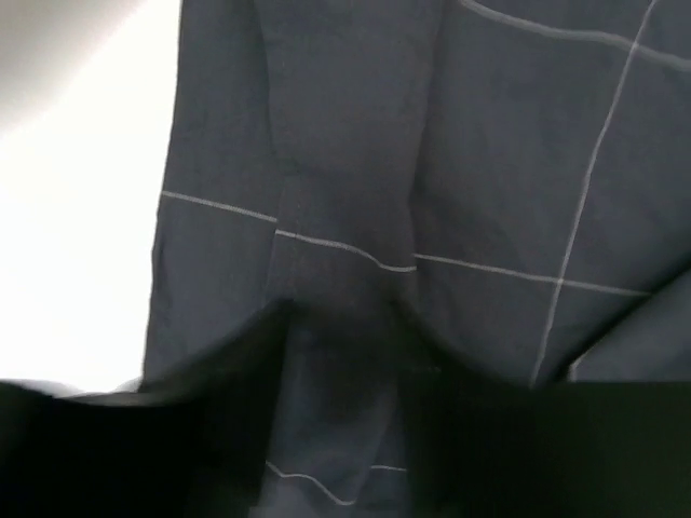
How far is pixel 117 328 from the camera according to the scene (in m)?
0.171

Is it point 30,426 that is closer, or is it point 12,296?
point 30,426

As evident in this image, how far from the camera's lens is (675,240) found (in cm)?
18.6

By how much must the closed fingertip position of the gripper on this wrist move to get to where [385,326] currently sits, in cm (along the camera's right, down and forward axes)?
(1.9, 1.0, 2.6)

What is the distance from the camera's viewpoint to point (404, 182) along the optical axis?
0.534 ft

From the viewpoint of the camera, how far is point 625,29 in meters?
0.165

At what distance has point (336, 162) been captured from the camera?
15.7 centimetres

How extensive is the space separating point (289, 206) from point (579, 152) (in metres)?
0.121

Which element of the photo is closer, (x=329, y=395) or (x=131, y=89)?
(x=131, y=89)

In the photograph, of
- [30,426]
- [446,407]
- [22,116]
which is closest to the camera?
[30,426]

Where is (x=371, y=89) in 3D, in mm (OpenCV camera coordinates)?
(6, -60, 153)

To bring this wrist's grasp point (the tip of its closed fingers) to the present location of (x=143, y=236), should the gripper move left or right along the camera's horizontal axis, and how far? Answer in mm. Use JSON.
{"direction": "left", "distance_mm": 77}

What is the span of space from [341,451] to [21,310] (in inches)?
5.62

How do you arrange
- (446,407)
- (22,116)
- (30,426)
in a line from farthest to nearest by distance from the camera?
(22,116) → (446,407) → (30,426)

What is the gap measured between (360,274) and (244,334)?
6.4cm

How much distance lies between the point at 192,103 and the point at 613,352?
202mm

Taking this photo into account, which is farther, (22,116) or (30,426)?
(22,116)

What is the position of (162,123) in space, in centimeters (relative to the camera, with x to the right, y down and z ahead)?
(-7.2, -4.9, 15.6)

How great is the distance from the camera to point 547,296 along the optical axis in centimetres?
18.6

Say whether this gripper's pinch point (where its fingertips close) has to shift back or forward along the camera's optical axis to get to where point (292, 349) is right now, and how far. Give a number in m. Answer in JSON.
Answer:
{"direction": "forward", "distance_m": 0.026}

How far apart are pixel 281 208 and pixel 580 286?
13.4 centimetres

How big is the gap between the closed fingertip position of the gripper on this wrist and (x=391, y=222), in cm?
4.0

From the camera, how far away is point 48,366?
0.564ft

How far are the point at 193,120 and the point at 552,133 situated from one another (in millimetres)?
142

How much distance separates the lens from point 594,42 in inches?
6.55

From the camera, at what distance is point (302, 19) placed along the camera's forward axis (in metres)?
0.148

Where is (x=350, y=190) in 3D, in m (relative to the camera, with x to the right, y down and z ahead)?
(-0.002, -0.024, 0.158)
